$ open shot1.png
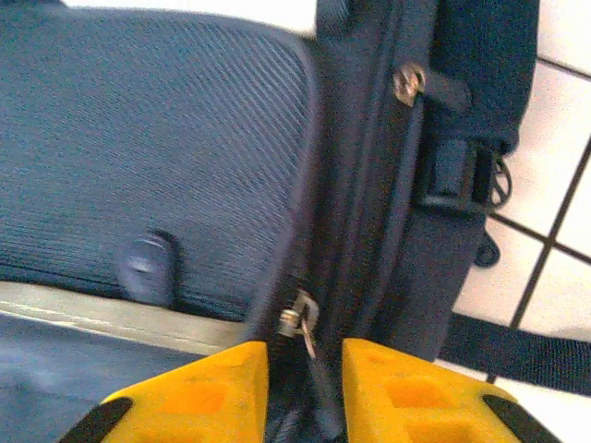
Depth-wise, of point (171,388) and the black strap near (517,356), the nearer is point (171,388).
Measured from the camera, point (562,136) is 194 millimetres away.
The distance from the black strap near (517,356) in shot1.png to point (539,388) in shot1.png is 16 millimetres.
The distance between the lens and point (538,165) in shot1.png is 191 millimetres.
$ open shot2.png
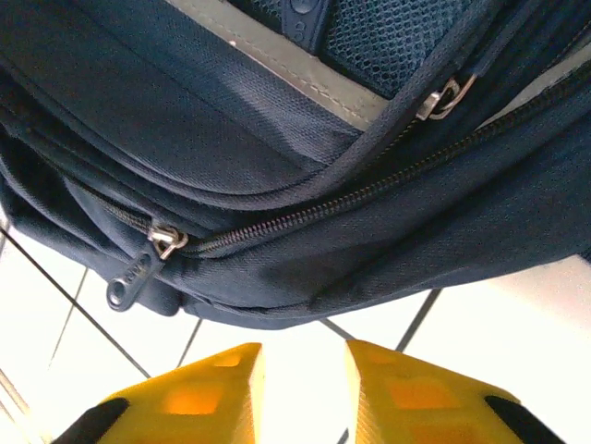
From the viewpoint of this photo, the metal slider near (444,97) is 84 millimetres away.
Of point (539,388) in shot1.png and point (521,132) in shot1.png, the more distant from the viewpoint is point (521,132) in shot1.png.
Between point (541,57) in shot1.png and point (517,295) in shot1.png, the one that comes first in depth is point (517,295) in shot1.png.
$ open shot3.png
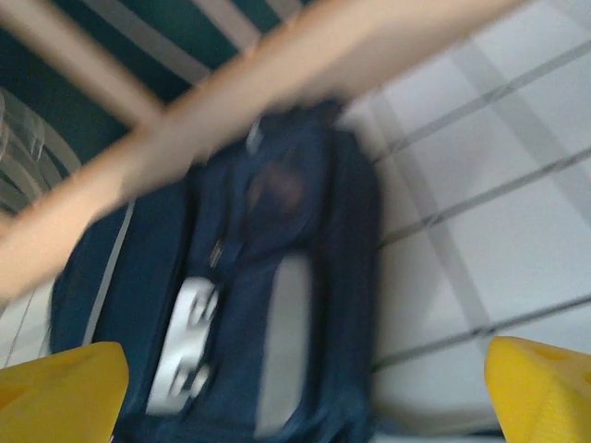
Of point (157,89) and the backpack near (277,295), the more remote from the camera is point (157,89).
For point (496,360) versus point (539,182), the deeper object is point (539,182).
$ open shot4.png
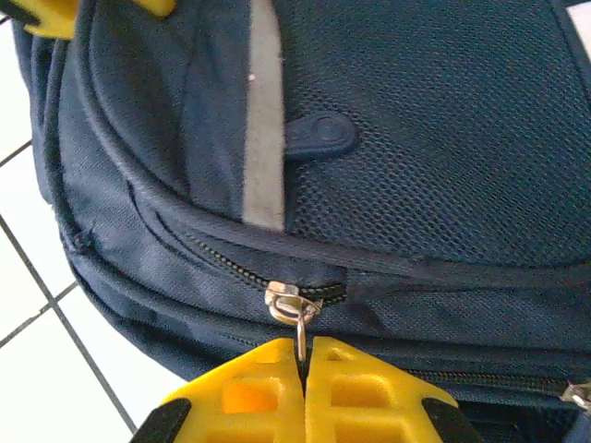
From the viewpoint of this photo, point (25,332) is 208 millimetres away.
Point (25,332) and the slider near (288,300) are 197 millimetres apart.
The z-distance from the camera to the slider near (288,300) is 92 millimetres.
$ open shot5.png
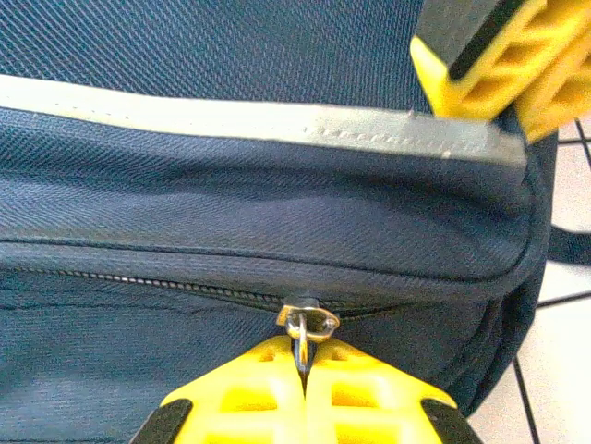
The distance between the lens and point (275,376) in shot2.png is 192 millimetres.
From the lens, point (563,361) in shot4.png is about 90 millimetres away.
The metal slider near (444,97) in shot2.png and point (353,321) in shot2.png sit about 118 millimetres from each other.
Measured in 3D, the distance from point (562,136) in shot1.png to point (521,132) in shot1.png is 21 millimetres.
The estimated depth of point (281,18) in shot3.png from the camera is 384 millimetres.
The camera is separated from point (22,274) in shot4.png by 216 millimetres.
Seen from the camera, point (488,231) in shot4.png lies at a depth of 92 millimetres.
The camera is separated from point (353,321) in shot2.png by 175 millimetres.
